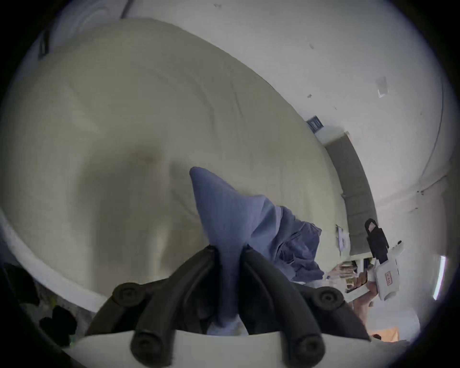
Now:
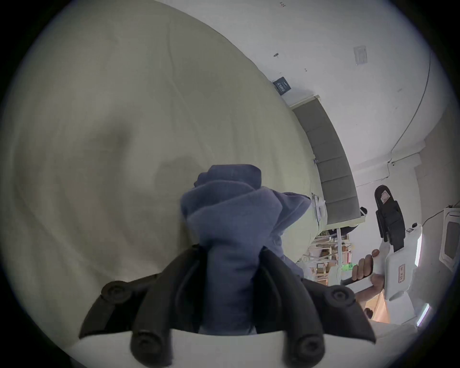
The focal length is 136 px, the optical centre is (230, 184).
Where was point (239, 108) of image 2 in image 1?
[281, 159]
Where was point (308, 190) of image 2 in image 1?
[333, 222]
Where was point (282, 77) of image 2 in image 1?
[315, 116]
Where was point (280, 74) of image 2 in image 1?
[313, 113]
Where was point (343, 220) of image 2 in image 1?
[365, 251]
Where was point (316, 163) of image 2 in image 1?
[343, 197]
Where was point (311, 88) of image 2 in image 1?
[341, 125]
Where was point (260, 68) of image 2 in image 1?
[296, 109]
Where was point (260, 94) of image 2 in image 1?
[295, 142]
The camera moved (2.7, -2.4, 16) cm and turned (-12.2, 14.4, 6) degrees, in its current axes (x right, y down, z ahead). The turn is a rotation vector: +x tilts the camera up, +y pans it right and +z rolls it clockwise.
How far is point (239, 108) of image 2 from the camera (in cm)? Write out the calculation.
In image 1: (281, 159)
Lens distortion: too large to triangulate
Depth ≈ 25.4 cm
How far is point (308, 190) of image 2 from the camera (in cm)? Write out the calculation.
In image 1: (333, 222)
Lens distortion: too large to triangulate
Depth ≈ 56.8 cm
